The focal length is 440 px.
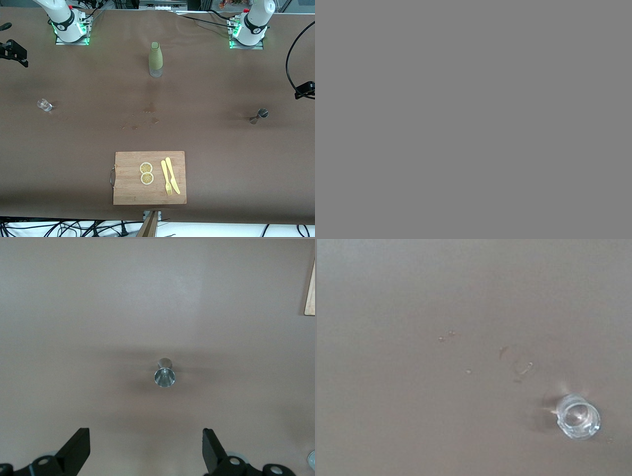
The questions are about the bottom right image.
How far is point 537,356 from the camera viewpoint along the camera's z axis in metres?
0.596

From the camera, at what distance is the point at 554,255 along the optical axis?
0.578 m

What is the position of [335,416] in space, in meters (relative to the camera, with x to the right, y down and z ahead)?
(-0.196, 0.084, 0.622)

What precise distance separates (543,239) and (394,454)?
359mm

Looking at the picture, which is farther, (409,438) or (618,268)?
(409,438)

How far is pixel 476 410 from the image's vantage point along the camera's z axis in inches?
24.02

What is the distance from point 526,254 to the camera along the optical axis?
58.0 centimetres

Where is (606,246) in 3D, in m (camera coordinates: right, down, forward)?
(0.173, -0.145, 0.573)

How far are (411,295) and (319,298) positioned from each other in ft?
0.413

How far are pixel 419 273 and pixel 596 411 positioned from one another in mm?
304

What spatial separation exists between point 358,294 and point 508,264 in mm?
206

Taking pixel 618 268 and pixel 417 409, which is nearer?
pixel 618 268

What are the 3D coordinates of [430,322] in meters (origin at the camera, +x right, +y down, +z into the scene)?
(-0.059, -0.047, 0.598)

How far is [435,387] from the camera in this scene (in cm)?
60.9

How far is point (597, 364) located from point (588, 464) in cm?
14.3

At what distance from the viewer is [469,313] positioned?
594mm

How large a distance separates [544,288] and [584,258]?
2.56 inches

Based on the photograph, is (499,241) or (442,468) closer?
(499,241)

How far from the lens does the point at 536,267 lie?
582 millimetres

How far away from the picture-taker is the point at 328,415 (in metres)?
0.622

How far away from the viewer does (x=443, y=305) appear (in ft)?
1.951
